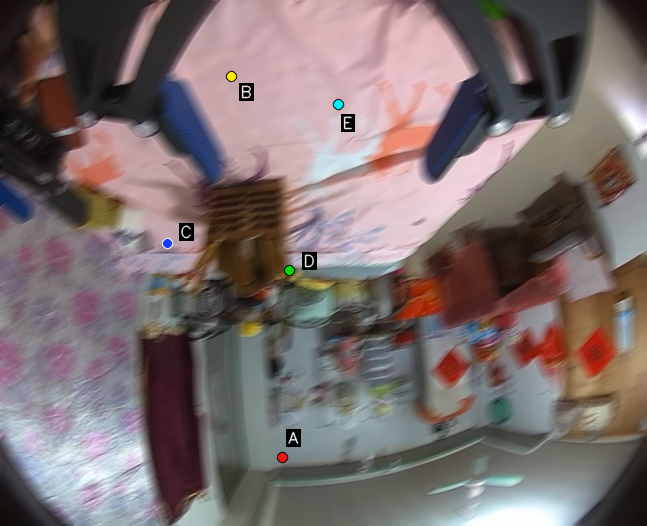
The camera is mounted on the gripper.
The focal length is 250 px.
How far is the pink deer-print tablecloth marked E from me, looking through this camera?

29.5 cm

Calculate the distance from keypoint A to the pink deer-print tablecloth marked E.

296.9 cm

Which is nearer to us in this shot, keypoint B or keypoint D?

Keypoint B

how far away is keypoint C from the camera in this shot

63.2 cm

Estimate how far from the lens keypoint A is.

196.3 cm

